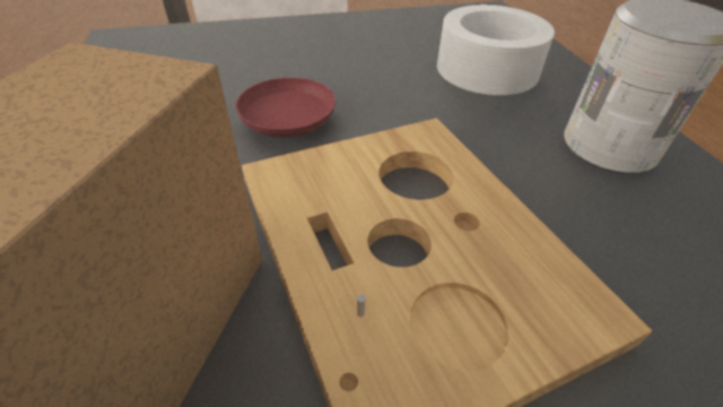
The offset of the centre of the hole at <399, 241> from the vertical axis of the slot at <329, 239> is 4.3cm.
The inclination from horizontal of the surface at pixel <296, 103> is 0 deg.
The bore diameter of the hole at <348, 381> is 0.9cm.
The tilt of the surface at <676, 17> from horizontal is 0 deg.
